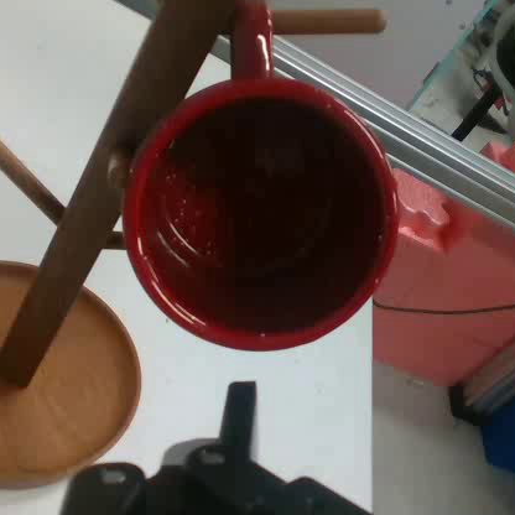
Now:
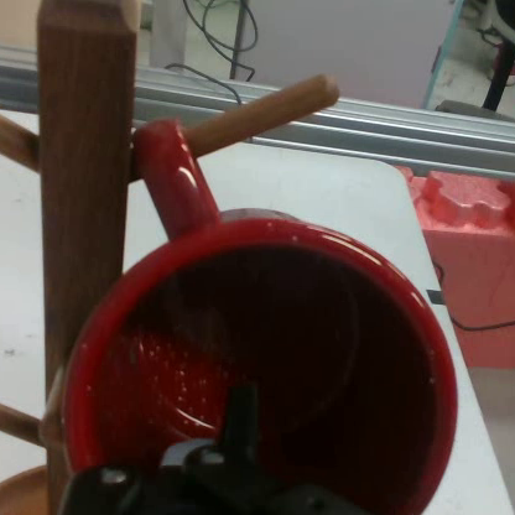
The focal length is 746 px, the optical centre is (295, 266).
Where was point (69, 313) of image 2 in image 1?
[133, 116]
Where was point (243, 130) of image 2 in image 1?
[310, 28]
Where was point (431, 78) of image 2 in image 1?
[420, 88]
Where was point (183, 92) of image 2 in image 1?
hidden
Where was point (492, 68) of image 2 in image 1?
[470, 106]
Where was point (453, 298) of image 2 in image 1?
hidden
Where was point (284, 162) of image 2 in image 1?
hidden
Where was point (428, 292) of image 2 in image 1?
hidden
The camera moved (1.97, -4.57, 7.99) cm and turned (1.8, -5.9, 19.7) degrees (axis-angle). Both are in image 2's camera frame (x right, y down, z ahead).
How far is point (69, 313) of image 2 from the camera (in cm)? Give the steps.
Same point in image 1: (133, 116)
Lens distortion: small
Corrected for the turn = (133, 116) rotated by (-1.8, 5.9, -19.7) degrees = (175, 191)
Parallax in y = 191 - 313 = -122 px
Pixels from centre = 191 - 266 = -75 px
Depth = (focal length * move down - pixels from centre * move ahead) / parallax = (746 * (-4.57) - (-75) * 7.99) / (-122) = (-3409.22 - (-599.25)) / (-122) = -2809.97 / (-122) = 23.0 cm
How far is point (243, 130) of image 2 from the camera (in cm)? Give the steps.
Same point in image 1: (310, 28)
Lens distortion: small
Corrected for the turn = (310, 28) rotated by (-1.8, 5.9, -19.7) degrees = (308, 49)
Parallax in y = 49 - 130 = -81 px
Pixels from centre = 49 - 266 = -217 px
Depth = (focal length * move down - pixels from centre * move ahead) / parallax = (746 * (-4.57) - (-217) * 7.99) / (-81) = (-3409.22 - (-1733.83)) / (-81) = -1675.39 / (-81) = 20.7 cm
